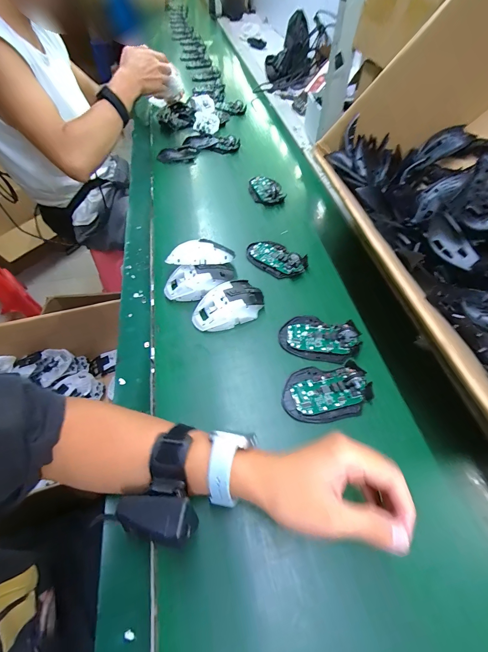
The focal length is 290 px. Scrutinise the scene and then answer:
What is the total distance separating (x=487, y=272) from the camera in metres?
0.381

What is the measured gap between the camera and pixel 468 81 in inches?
17.79

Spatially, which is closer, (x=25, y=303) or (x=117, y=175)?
(x=117, y=175)

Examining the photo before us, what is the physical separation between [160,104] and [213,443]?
101.3 centimetres

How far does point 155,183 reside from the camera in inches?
27.41

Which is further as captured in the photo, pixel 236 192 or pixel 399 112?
pixel 236 192

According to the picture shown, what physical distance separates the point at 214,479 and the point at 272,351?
20.0 cm

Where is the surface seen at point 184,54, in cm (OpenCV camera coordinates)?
(-25.0, -114.6, 122.9)

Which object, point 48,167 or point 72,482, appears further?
point 48,167

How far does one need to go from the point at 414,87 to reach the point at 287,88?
75.2cm

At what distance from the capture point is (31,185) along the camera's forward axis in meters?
0.776

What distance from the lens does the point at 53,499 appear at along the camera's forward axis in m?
0.489

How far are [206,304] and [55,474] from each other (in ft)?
0.888

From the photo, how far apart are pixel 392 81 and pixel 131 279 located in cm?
51.3

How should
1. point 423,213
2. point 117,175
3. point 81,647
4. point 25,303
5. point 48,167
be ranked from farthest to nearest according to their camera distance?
point 25,303 → point 117,175 → point 48,167 → point 423,213 → point 81,647

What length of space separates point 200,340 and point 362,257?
0.407m

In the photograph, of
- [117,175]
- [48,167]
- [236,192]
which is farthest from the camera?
[117,175]

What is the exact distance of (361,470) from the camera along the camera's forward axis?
0.238m

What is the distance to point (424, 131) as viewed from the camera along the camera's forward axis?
514 millimetres

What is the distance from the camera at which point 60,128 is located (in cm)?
62.0

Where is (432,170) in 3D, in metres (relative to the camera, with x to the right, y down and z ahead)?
(0.344, -0.283, 0.530)

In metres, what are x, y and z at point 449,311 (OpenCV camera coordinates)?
(0.271, -0.018, 0.383)

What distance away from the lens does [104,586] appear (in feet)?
0.923
